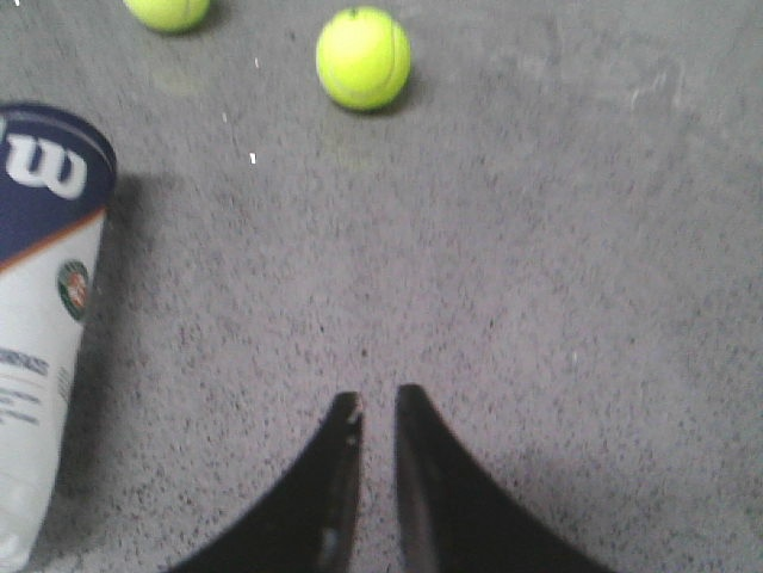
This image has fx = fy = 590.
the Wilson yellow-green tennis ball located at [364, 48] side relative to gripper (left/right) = Left
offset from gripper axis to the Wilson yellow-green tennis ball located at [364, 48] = 1 centimetre to the left, 7 centimetres up
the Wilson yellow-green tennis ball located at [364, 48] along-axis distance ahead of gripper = 31 centimetres
